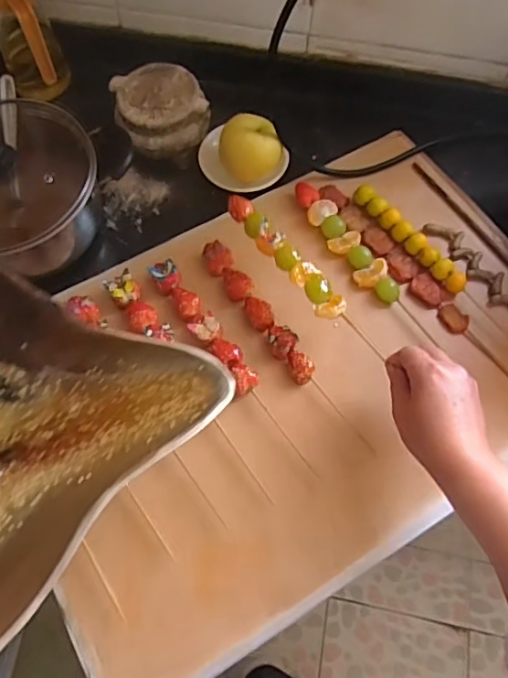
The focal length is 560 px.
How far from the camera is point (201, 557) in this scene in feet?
1.648

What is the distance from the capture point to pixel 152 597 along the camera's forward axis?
1.603 feet

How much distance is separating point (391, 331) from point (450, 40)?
355mm

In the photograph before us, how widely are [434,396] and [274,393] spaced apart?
16.7 centimetres

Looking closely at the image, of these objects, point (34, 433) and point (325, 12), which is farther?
point (325, 12)

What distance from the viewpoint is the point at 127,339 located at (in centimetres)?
41.9

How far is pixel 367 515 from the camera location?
1.682 feet

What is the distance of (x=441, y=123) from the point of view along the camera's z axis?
730 mm

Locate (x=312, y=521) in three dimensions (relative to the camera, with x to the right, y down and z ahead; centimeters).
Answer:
(5.2, 16.4, 51.4)

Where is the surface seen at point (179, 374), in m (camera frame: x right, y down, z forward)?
(-0.058, 0.027, 0.428)

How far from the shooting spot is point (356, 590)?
1.193 meters

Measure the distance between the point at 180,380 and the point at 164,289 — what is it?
0.186 metres

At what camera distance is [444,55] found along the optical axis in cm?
66.3

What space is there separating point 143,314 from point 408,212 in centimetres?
33.3

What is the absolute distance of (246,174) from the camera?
2.085ft

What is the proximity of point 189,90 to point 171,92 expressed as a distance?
0.83 inches

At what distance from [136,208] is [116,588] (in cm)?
40.6

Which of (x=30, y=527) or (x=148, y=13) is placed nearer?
(x=30, y=527)

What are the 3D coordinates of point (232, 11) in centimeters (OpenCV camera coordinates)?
(-2.5, -38.7, 63.9)

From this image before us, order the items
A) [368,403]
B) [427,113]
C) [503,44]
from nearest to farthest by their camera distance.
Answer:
1. [368,403]
2. [503,44]
3. [427,113]

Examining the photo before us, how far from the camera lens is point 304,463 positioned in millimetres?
531

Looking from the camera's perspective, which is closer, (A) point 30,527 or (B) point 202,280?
(A) point 30,527

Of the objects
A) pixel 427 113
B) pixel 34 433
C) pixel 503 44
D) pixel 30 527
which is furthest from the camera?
pixel 427 113
